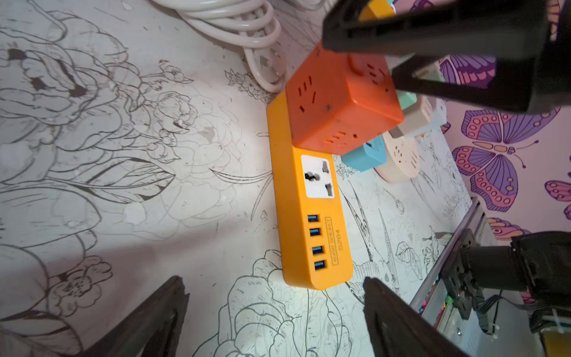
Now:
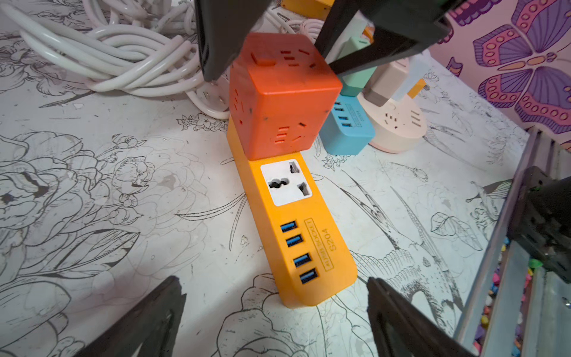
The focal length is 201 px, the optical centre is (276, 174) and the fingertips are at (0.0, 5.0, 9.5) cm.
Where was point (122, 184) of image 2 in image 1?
[164, 117]
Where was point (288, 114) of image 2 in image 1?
[354, 124]
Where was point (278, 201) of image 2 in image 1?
[309, 193]
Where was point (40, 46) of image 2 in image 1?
out of view
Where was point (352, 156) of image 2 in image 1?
[358, 172]
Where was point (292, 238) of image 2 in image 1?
[313, 229]
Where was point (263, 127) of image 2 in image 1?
[330, 126]
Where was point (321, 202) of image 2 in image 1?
[339, 206]
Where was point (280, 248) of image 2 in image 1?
[304, 235]
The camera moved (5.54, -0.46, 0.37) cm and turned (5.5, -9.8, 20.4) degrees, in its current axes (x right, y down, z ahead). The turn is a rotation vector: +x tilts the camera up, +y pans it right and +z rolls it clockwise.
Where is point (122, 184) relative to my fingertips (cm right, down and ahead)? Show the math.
In image 1: (164, 117)
Lens distortion: small
With the camera's turn undone = (164, 117) rotated by (-5.5, 9.8, -20.4) degrees = (198, 173)
Shift in x = 198 − 122 = 76 px
Pixels from centre = 198 − 276 = -78 px
Depth = (focal length × move right − pixels from centre × move ahead) ÷ shift = (201 × 5.54 − (-78) × 0.37) ÷ 76 = (1113.54 − (-28.86)) ÷ 76 = 1142.4 ÷ 76 = 15.0 cm
Right of the camera = (x − centre x) × depth ÷ focal length = (122 − 276) × 15.0 ÷ 201 = -11.5 cm
Down from the camera = (y − centre y) × depth ÷ focal length = (184 − 174) × 15.0 ÷ 201 = 0.7 cm
From the fingertips = (right, down, depth) − fingertips = (-11.5, 0.7, 15.0) − (0.0, 5.0, 9.5) = (-11.5, -4.3, 5.5) cm
Between the fingers? no
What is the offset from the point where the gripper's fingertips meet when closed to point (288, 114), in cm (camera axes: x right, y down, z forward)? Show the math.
In image 1: (354, 124)
Lens distortion: small
With the camera's turn undone = (354, 124) rotated by (-5.5, 9.8, -20.4) degrees = (372, 109)
Shift in x = 372 − 288 = 84 px
Pixels from centre = 372 − 276 = 96 px
Depth = (focal length × move right − pixels from centre × move ahead) ÷ shift = (201 × 5.54 − 96 × 0.37) ÷ 84 = (1113.54 − 35.52) ÷ 84 = 1078.02 ÷ 84 = 12.8 cm
Right of the camera ≈ 0.7 cm
Down from the camera ≈ -3.6 cm
From the fingertips = (right, down, depth) − fingertips = (0.7, -3.6, 12.8) − (0.0, 5.0, 9.5) = (0.7, -8.6, 3.3) cm
Between the fingers? no
